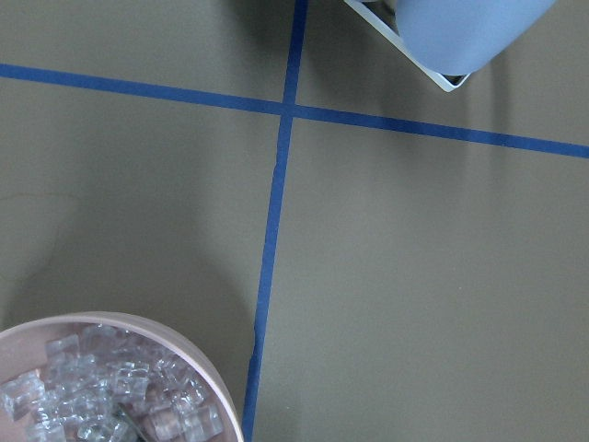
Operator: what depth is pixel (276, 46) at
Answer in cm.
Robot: 33.8 centimeters.
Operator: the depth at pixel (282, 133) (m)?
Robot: 0.343 meters.
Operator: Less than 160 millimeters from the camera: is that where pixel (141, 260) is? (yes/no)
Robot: No.
